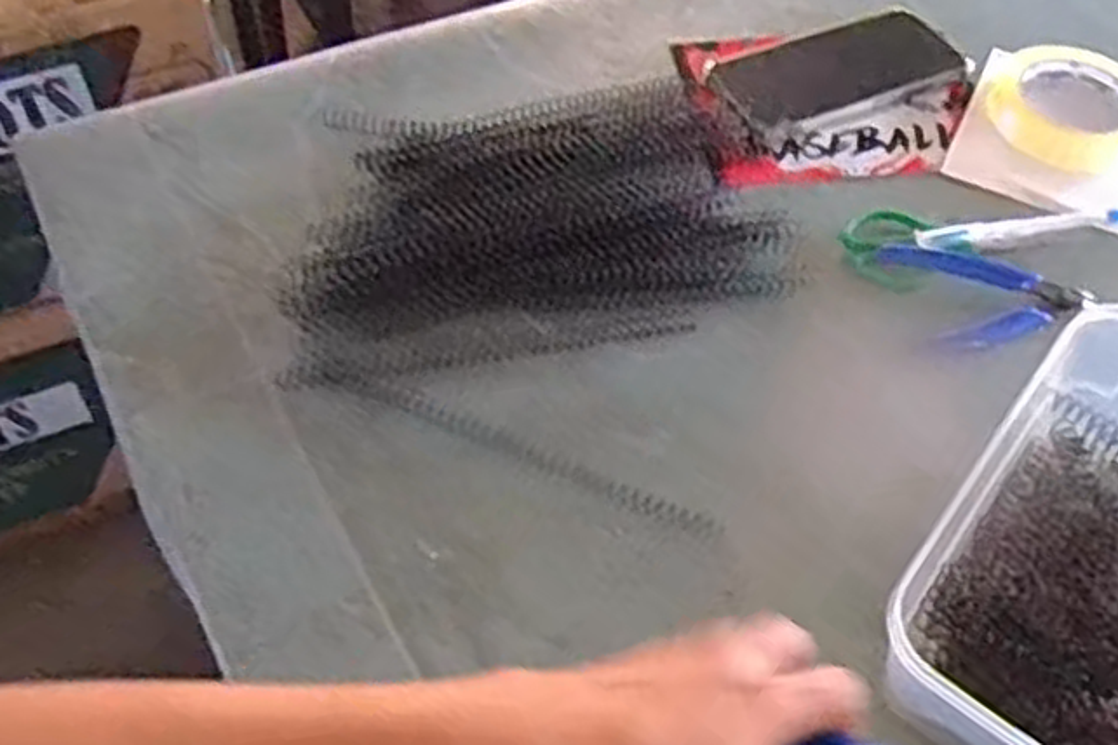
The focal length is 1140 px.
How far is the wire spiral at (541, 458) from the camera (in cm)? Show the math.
Edges: (332, 370), (719, 533)
Actual span: about 20.1 cm
Apparent span = sqrt((719 - 332)^2 + (533 - 370)^2) = 420 px
Distance from the camera = focal length * actual span / apparent span = 1140 * 20.1 / 420 = 54.6 cm
